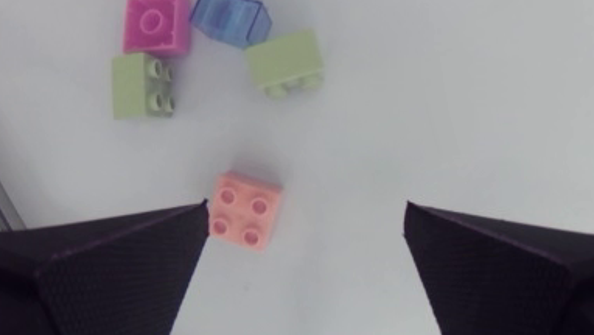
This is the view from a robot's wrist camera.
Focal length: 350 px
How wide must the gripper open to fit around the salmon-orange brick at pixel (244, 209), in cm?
3.2 cm.
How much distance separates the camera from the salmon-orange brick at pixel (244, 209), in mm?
163 mm.
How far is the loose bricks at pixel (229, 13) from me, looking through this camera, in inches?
6.1 in.
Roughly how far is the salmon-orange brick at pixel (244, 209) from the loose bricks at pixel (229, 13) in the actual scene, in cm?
9.2 cm.
